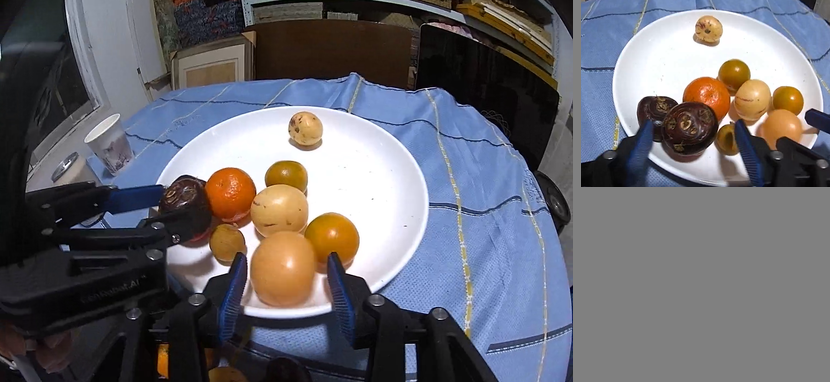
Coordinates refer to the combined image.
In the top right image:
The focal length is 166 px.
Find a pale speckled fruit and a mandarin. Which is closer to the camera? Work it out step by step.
Pale speckled fruit: at (709, 29), depth ≈ 22.4 cm
Mandarin: at (707, 94), depth ≈ 14.5 cm
Compare the depths: 14.5 < 22.4
Closer to the camera: mandarin
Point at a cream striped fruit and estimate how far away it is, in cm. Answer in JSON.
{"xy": [752, 99], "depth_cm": 14.7}
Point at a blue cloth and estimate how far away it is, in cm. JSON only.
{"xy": [582, 44], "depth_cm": 25.2}
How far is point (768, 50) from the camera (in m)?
0.24
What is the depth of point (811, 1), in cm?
110.5
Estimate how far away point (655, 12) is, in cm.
31.4
